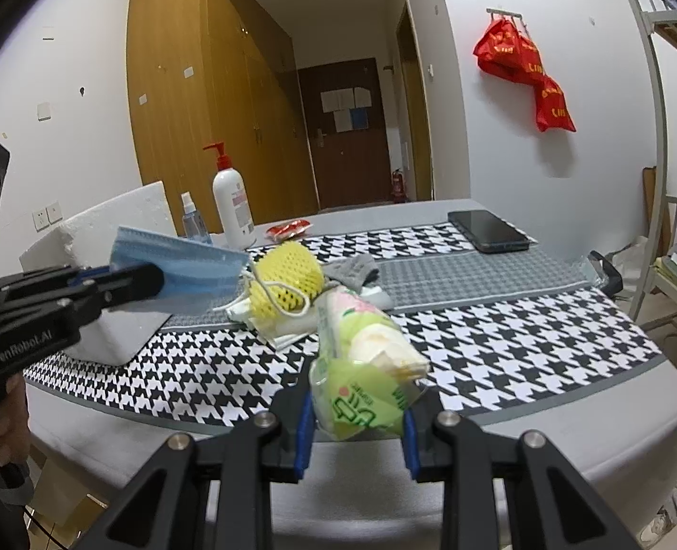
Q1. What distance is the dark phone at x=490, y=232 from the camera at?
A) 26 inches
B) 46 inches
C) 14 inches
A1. C) 14 inches

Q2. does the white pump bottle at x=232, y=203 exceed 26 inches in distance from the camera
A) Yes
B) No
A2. B) No

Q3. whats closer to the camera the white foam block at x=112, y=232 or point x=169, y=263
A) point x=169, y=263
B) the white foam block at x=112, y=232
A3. A) point x=169, y=263

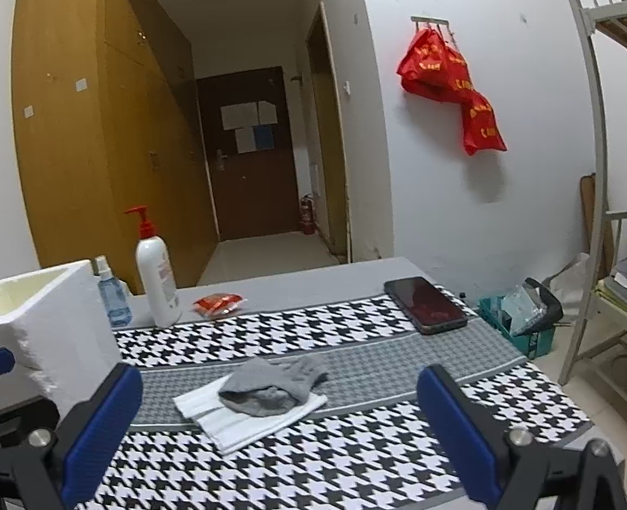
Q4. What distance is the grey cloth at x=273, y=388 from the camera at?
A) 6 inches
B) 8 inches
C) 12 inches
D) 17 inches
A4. C) 12 inches

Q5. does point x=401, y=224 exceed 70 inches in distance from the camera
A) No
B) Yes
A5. A) No

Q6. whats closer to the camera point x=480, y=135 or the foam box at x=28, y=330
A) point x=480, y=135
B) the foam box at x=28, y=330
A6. B) the foam box at x=28, y=330

